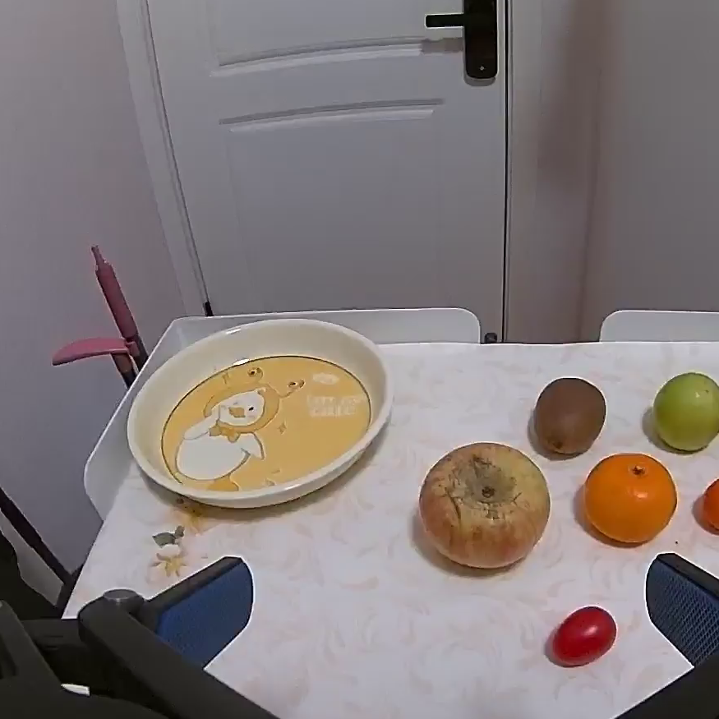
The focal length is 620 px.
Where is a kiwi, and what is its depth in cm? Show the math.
Location: (569, 411)
Edges: (535, 408), (602, 425)
Apparent size = √((602 - 535)² + (425 - 408)²) = 69 px
Physical size ≈ 4.9 cm
Depth = focal length × physical size / apparent size = 620 × 4.9 / 69 = 44.0 cm
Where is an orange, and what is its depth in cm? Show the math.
Location: (629, 500)
Edges: (630, 453), (630, 544)
Apparent size = 544 - 453 = 91 px
Physical size ≈ 5.5 cm
Depth = focal length × physical size / apparent size = 620 × 5.5 / 91 = 37.5 cm
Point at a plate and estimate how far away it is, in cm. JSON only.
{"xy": [263, 411], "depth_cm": 46.0}
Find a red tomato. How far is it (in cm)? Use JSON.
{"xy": [587, 633], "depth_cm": 29.6}
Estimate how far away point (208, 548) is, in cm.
36.6
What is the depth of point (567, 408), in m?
0.42
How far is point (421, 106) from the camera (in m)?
1.16
